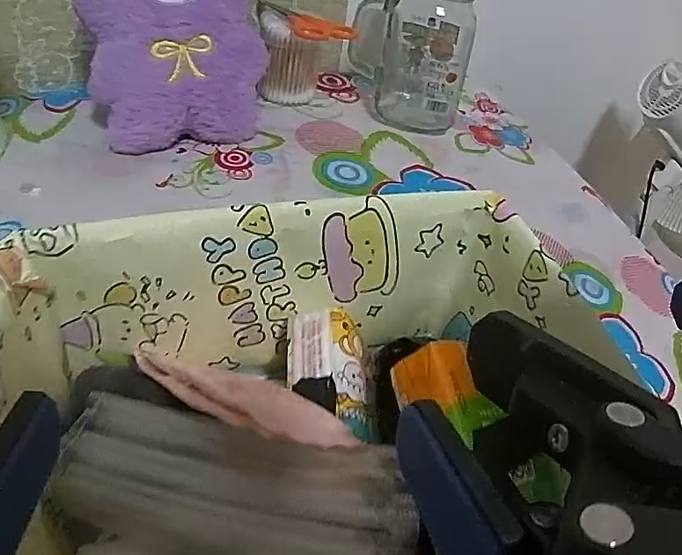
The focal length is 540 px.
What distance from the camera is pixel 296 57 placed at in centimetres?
43.1

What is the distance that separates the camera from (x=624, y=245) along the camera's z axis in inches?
15.37

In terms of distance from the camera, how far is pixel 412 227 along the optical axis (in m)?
0.206

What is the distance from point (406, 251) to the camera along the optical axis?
21.1 cm

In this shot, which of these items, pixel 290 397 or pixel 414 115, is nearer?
pixel 290 397

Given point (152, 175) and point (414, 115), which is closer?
point (152, 175)

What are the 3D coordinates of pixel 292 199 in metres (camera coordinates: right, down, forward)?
(-0.032, -0.052, 0.358)

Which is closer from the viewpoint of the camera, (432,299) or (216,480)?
(216,480)

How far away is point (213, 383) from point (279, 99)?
0.350m

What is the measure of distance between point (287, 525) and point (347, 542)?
0.018 metres

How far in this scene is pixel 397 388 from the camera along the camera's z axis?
0.179 metres

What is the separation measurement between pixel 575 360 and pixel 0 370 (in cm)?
14.1

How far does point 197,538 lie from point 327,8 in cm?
49.1

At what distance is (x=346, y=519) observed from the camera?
0.462ft

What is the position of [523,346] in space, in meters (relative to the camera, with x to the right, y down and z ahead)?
(0.037, 0.014, 0.104)

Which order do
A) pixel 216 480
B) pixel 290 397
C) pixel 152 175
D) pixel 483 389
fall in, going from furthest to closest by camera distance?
pixel 152 175
pixel 290 397
pixel 216 480
pixel 483 389

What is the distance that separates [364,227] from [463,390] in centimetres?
6.9

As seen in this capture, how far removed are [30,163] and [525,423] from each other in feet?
1.239

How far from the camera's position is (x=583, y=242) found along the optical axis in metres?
0.380

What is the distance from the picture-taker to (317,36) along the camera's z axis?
1.283 feet

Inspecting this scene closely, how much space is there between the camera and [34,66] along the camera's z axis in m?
0.412

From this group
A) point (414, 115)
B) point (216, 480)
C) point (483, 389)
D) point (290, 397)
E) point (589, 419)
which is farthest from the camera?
point (414, 115)

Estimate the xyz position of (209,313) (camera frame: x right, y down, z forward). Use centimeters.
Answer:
(-4.7, 1.3, 18.9)
